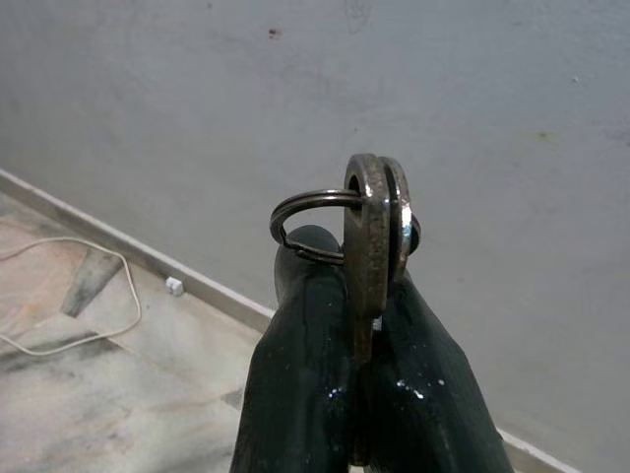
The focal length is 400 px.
Q: In three-dimensional space, how far apart are the spot at 86,247 and the spot at 541,250?
A: ~948 millimetres
Q: From the camera, how far is the spot at 549,130?
A: ~409 millimetres
Q: Please give distance of the spot at 619,181 from the spot at 549,130.
A: ~92 millimetres
Q: How far off is the spot at 22,75 from the spot at 96,215?
A: ~308 millimetres
Q: Let me know the depth of the spot at 86,247.
A: ~951 millimetres
Q: depth from camera for the spot at 22,75
A: ~789 millimetres
Q: Which has more distance from the camera: the spot at 619,181 or the spot at 485,267?
A: the spot at 485,267
Q: Compared with the spot at 541,250, is the spot at 96,215 closer to the camera? Reply YES or NO.
A: NO
